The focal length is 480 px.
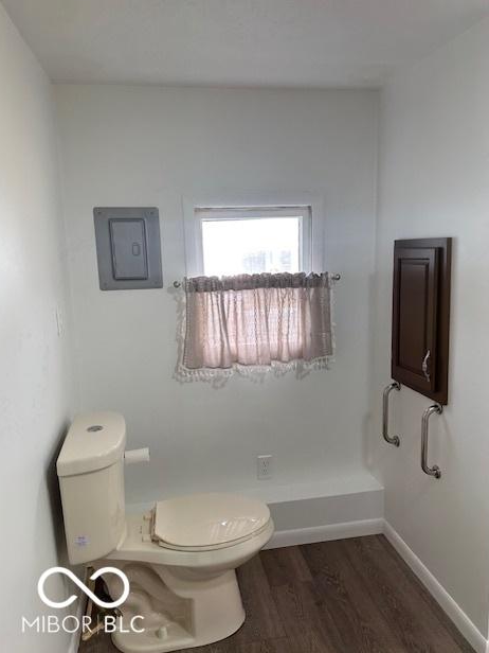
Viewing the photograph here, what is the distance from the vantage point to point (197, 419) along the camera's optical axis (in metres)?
2.52

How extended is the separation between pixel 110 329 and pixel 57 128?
3.09 feet

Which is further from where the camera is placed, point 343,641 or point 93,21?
point 343,641

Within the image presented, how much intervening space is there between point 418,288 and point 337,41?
1.02 m

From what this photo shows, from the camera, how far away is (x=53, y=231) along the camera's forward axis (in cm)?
197

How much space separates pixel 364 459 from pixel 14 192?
2209mm

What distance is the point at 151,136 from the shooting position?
7.39 feet

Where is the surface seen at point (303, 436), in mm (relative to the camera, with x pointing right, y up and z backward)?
(321, -600, -2645)

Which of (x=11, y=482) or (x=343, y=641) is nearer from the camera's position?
(x=11, y=482)

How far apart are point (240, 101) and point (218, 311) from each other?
1.01 m

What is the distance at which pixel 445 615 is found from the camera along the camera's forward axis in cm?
203

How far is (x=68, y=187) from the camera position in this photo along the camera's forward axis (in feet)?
7.29

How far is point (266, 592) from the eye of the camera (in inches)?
86.9

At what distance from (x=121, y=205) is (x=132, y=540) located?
1.47m

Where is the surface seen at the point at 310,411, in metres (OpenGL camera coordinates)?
(0.36, -0.46, -2.63)

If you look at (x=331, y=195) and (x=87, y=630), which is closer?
(x=87, y=630)

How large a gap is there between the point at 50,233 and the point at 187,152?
79 centimetres

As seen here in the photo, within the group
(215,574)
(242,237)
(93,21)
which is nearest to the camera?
(93,21)

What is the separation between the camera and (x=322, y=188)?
8.00ft

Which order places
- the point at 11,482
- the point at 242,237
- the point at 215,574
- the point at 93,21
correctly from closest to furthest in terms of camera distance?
the point at 11,482, the point at 93,21, the point at 215,574, the point at 242,237

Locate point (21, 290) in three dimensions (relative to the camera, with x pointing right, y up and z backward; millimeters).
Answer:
(-667, 106, -1440)

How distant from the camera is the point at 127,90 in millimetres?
2198

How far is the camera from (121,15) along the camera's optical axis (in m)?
1.51
